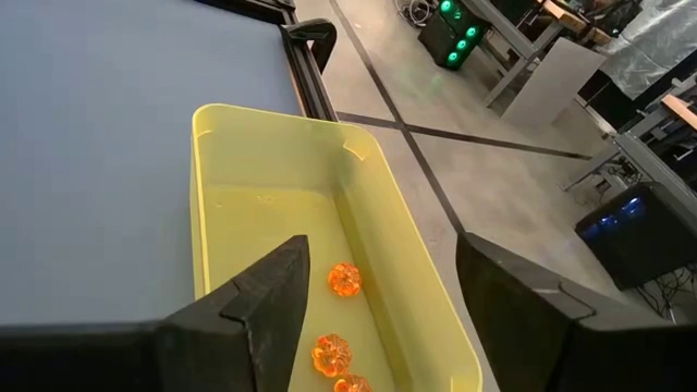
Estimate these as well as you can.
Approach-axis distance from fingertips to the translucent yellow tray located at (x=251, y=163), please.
about 0.15 meters
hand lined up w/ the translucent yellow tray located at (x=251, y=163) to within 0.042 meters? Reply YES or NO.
NO
